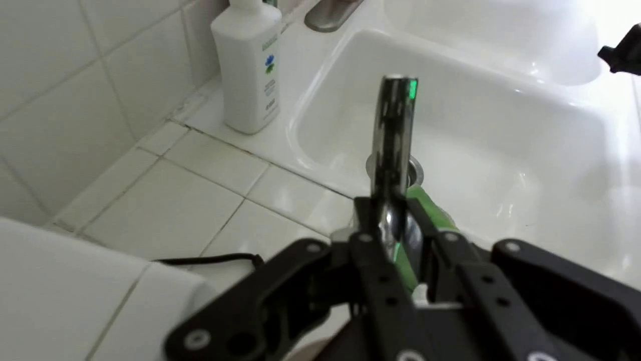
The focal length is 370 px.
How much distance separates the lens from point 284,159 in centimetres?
43.7

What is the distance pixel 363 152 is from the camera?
0.743 m

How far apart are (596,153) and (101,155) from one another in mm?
667

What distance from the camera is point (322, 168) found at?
1.433 feet

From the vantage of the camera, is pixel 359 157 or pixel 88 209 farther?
pixel 359 157

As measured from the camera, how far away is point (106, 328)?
12.0 centimetres

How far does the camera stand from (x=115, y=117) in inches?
14.96

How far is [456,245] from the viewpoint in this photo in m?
0.124

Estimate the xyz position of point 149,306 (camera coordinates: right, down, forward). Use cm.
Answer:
(-5.8, 4.3, 12.5)

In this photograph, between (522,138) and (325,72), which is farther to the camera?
(522,138)

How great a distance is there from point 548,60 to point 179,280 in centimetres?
105.2

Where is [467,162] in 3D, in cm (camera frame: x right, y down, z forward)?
(29.4, -3.7, 73.8)

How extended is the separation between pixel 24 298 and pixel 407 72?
702mm

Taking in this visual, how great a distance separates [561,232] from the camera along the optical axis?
549mm

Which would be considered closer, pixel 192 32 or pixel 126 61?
pixel 126 61

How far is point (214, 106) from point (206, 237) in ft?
0.634

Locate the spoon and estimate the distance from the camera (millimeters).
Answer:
[395,131], 169 millimeters

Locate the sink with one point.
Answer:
(501, 160)

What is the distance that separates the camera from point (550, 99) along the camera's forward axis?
2.082ft
